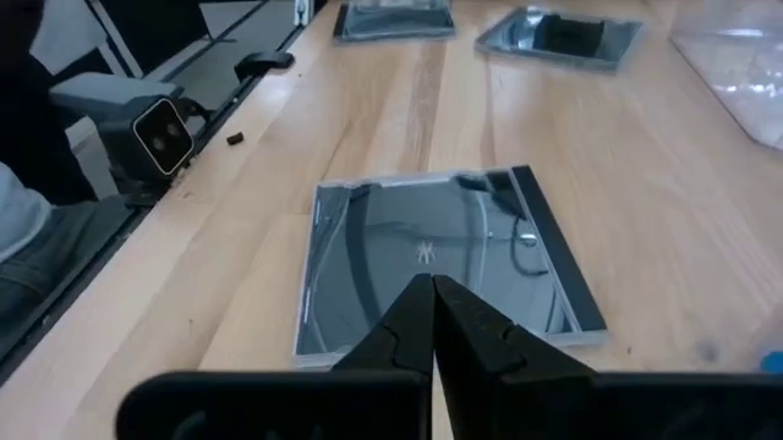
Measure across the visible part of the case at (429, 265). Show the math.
Physical span ≈ 14.5 cm
Edge pixels: (303, 276), (569, 253)
Span in the image = √((569 - 303)² + (276 - 253)²) = 267 px
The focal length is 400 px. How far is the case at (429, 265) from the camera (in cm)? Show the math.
Distance from the camera = focal length · physical span / span in the image = 400 · 14.5 / 267 = 21.7 cm
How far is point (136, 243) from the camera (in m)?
0.246
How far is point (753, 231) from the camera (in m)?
0.216
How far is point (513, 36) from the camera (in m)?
0.432
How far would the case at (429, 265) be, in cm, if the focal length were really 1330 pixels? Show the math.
Distance from the camera = focal length · physical span / span in the image = 1330 · 14.5 / 267 = 72.2 cm
